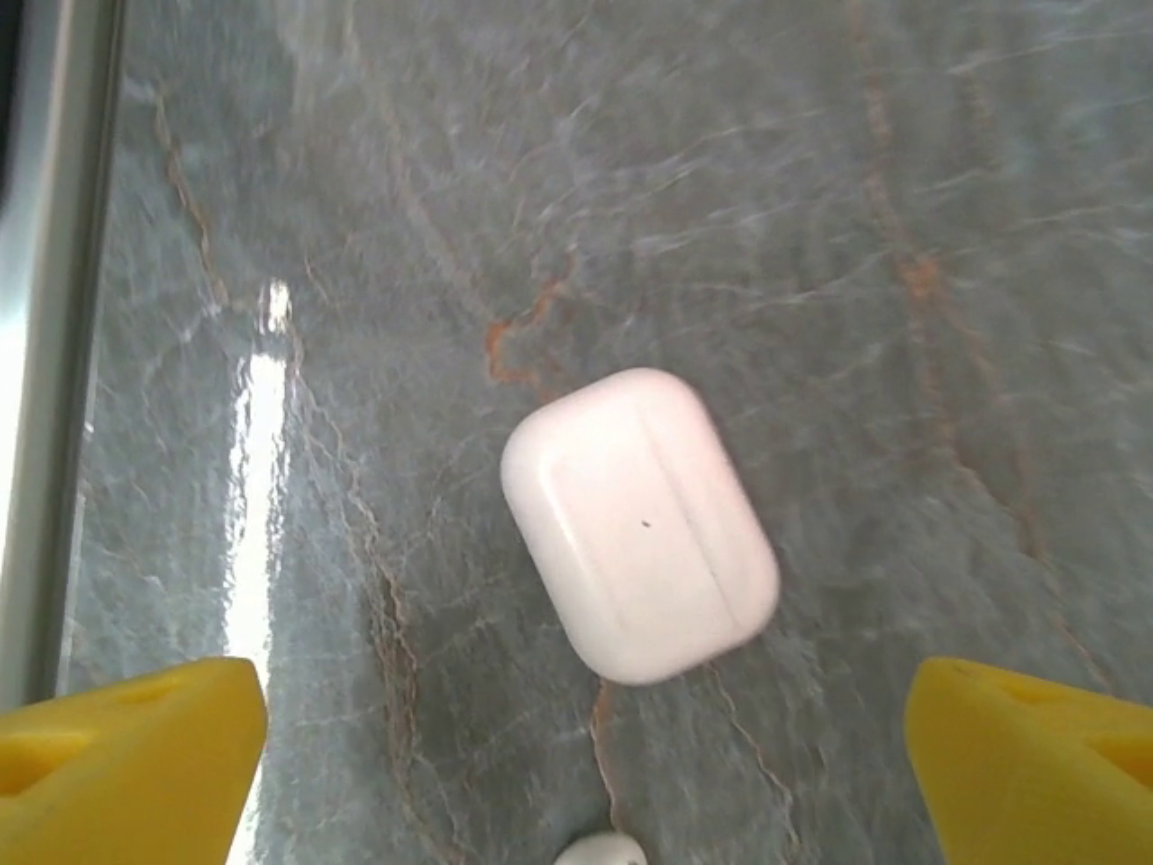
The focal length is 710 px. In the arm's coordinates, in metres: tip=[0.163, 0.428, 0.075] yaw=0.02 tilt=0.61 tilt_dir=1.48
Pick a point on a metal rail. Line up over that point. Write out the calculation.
Metal rail: at (54, 271)
Where the gripper would land: (567, 641)
Error right in the image ≈ -0.111 m
Error up in the image ≈ 0.078 m
Image right, in the arm's axes = (cos(yaw), sin(yaw)) = (cos(0.02), sin(0.02)) = (1.000, 0.020)
Image up, in the arm's axes = (-sin(yaw), cos(yaw)) = (-0.020, 1.000)
Move = error right × image right + error up × image up = -0.111 × (1.000, 0.020) + 0.078 × (-0.020, 1.000) = (-0.113, 0.076) m
Goal = tip + move = (0.163, 0.428) + (-0.113, 0.076) = (0.050, 0.504) m
Length of the move = √((-0.113)² + 0.076²) = 0.136 m
Lined up to begin with (within 0.02 m)? 0.136 ≥ 0.02, so no
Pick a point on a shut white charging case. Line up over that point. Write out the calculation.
Shut white charging case: at (640, 523)
Where the gripper would land: (567, 641)
Error right in the image ≈ 0.014 m
Error up in the image ≈ 0.024 m
Image right, in the arm's axes = (cos(yaw), sin(yaw)) = (cos(0.02), sin(0.02)) = (1.000, 0.020)
Image up, in the arm's axes = (-sin(yaw), cos(yaw)) = (-0.020, 1.000)
Move = error right × image right + error up × image up = 0.014 × (1.000, 0.020) + 0.024 × (-0.020, 1.000) = (0.014, 0.024) m
Goal = tip + move = (0.163, 0.428) + (0.014, 0.024) = (0.177, 0.452) m
Length of the move = √(0.014² + 0.024²) = 0.028 m
Lined up to begin with (within 0.02 m)? 0.028 ≥ 0.02, so no
